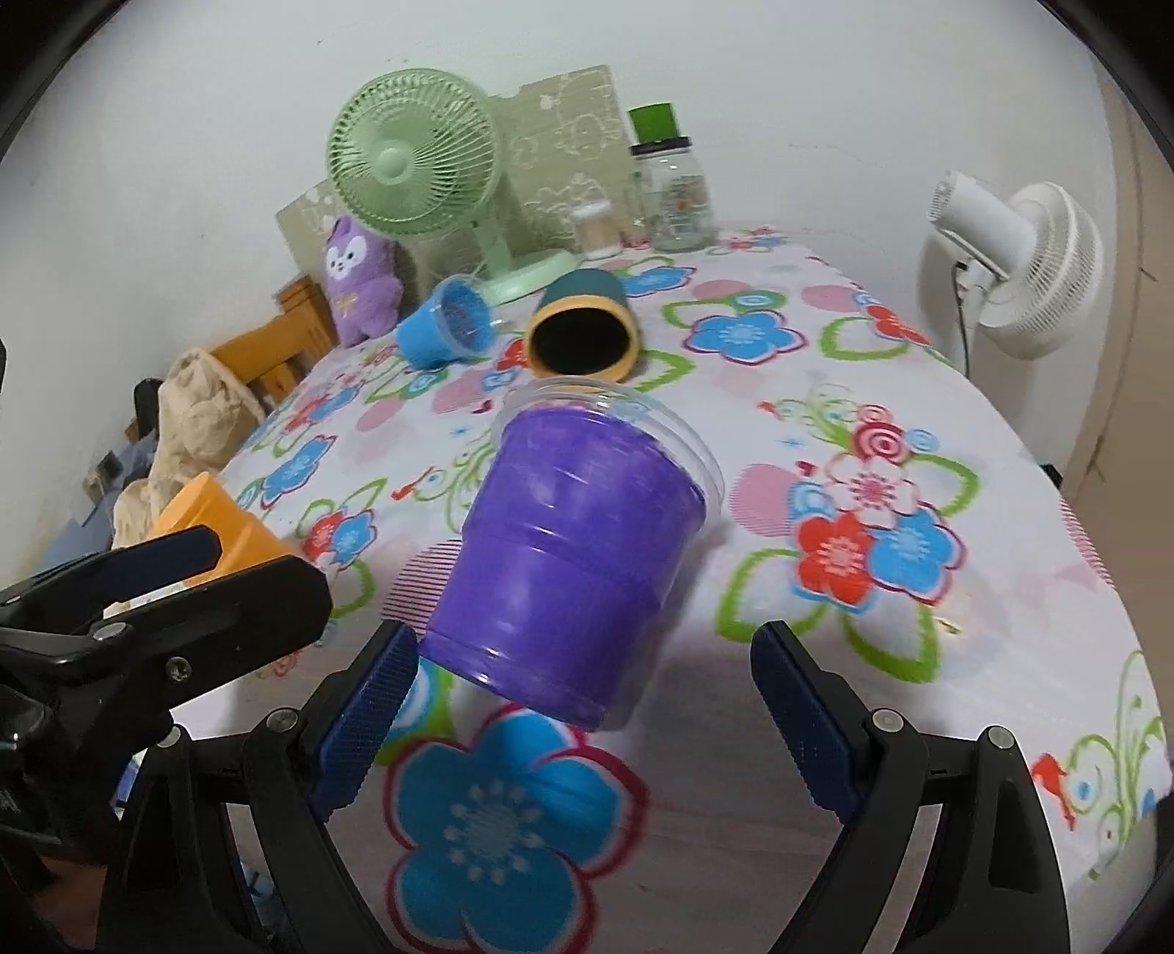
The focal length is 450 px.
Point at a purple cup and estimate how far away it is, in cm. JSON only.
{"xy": [580, 558], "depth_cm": 10.0}
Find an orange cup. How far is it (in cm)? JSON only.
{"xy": [221, 522], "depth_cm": 17.2}
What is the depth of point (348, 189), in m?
0.38
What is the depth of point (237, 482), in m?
0.38
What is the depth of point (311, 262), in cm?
60.9
